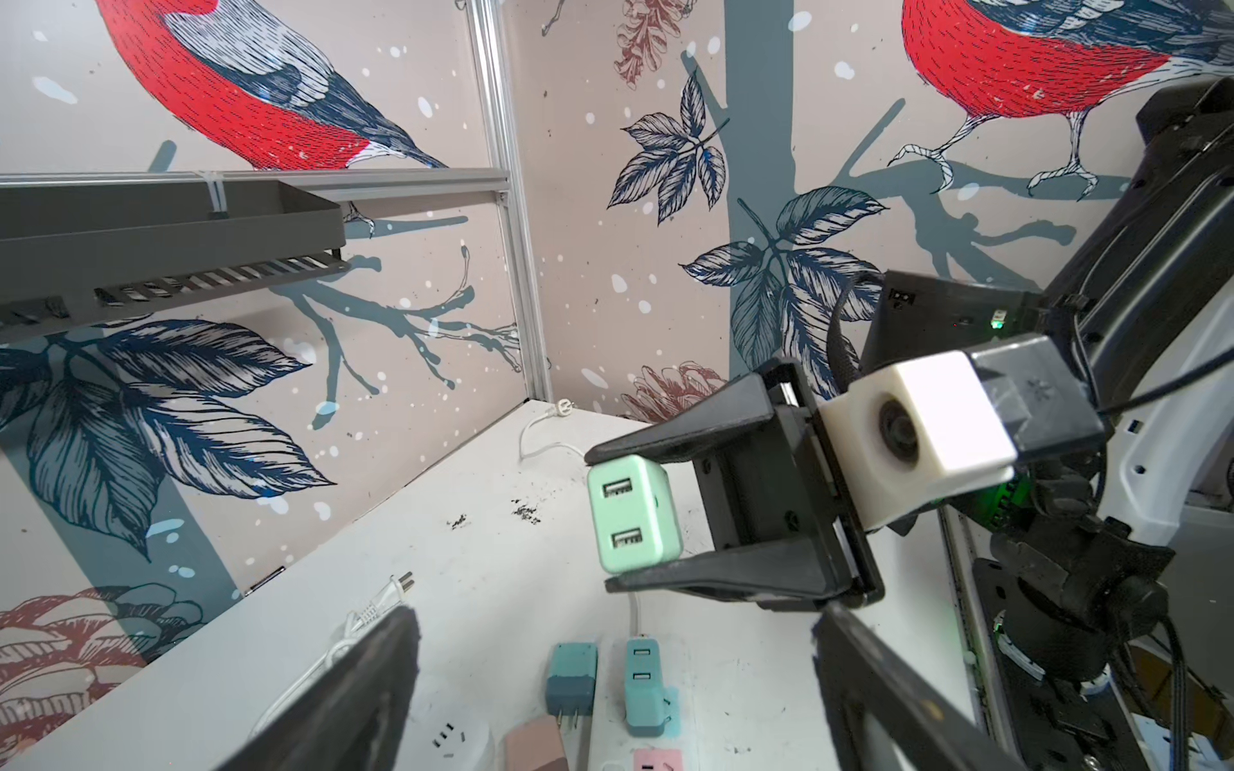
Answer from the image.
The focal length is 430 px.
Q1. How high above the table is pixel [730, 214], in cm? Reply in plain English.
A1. Relative to the table, the height of pixel [730, 214] is 33.2 centimetres.

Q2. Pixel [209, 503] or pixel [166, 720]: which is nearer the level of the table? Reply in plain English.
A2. The one that's lower is pixel [166, 720].

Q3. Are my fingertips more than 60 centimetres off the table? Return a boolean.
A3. false

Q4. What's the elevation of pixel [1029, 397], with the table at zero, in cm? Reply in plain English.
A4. Measured up from the table, pixel [1029, 397] is at 32.9 centimetres.

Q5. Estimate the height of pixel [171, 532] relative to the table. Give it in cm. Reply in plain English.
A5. Relative to the table, the height of pixel [171, 532] is 9.2 centimetres.

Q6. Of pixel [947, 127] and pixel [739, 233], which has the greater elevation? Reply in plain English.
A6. The one that's higher is pixel [947, 127].

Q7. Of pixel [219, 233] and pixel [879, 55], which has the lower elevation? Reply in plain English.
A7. The one that's lower is pixel [219, 233].

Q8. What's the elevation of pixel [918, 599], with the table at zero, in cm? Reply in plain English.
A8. Relative to the table, the height of pixel [918, 599] is 0.0 centimetres.

